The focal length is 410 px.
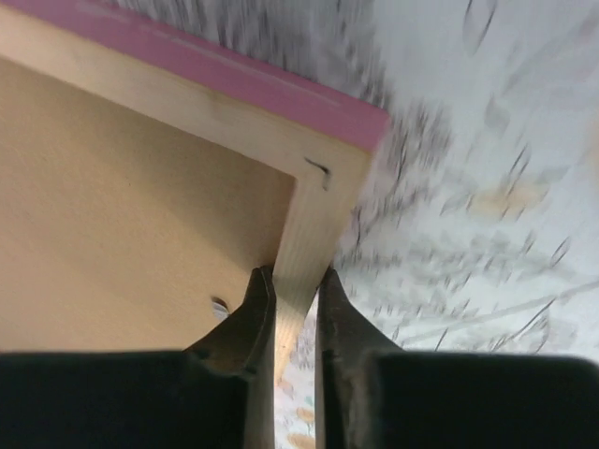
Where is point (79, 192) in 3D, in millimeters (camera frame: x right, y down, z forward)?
(-87, -13, 160)

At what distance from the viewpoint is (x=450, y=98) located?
0.09 meters

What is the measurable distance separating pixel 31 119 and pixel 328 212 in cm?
11.0

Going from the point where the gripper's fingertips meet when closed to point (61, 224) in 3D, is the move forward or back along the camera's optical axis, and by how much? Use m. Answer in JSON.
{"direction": "forward", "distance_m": 0.034}

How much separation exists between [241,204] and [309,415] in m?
0.17

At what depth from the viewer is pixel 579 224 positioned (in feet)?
0.34

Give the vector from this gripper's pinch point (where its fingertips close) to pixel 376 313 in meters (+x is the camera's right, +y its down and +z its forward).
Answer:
(0.030, 0.015, 0.008)

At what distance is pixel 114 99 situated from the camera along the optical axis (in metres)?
0.11

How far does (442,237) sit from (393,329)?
0.180ft

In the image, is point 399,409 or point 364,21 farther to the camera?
point 364,21

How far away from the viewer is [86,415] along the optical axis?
3.1 cm

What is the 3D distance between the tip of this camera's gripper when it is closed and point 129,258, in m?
0.08

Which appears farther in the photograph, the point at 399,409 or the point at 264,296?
the point at 264,296

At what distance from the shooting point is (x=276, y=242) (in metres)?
0.14

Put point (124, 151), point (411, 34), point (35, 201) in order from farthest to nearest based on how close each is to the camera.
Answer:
point (35, 201) → point (124, 151) → point (411, 34)

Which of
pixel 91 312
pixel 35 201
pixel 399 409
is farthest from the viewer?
pixel 91 312

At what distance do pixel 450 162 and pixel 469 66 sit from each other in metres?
0.03

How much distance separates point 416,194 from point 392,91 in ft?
0.10

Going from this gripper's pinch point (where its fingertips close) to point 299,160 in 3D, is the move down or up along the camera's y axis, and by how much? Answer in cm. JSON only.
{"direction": "up", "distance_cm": 3.6}

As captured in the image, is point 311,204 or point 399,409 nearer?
point 399,409

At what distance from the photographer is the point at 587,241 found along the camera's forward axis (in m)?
0.10

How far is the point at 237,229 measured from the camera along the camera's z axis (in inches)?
5.48

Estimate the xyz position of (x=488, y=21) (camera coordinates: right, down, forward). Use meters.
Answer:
(0.038, -0.041, 0.081)

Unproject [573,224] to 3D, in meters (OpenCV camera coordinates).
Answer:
(0.070, 0.000, 0.103)

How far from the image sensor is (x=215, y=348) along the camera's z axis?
77mm

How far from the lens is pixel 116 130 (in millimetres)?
128

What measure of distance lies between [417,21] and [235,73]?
44 mm
